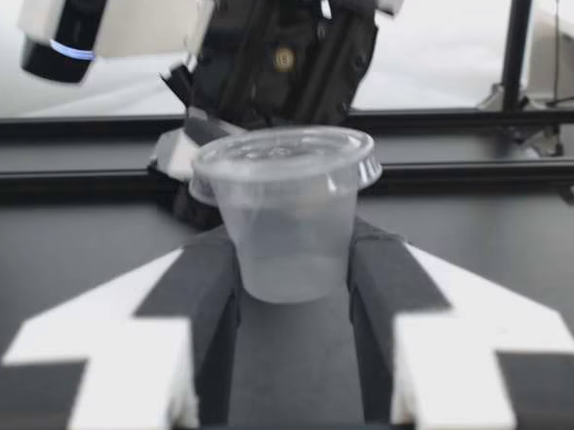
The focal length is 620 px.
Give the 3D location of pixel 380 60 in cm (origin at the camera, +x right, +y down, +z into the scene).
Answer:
(13.4, -22.2, 87.3)

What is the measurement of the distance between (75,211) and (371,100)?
0.447 metres

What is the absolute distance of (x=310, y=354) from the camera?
15.19 inches

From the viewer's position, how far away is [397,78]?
88.1cm

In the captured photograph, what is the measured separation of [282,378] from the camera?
370 millimetres

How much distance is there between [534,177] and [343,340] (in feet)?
1.001

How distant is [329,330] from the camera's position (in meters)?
0.405

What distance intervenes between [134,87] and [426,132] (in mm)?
445

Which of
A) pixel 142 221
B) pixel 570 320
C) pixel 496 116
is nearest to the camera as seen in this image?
pixel 570 320

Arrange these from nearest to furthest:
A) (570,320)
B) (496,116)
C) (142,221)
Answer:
(570,320) → (142,221) → (496,116)

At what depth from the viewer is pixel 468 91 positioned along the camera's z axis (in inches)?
33.86

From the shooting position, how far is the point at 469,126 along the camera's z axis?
73.1 centimetres

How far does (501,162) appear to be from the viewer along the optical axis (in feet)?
1.942

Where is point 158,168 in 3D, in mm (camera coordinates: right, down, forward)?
(-126, -45, 603)

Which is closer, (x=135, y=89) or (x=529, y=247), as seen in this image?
(x=529, y=247)

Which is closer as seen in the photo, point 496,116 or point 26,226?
point 26,226

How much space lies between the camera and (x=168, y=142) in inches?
25.63

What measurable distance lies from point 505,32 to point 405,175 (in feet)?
1.176

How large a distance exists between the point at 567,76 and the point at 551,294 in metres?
1.012

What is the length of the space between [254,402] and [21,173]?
392 mm

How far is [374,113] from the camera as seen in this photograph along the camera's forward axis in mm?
742

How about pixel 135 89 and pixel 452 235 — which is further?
pixel 135 89

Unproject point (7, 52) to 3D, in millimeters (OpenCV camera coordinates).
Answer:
(-384, -224, 847)
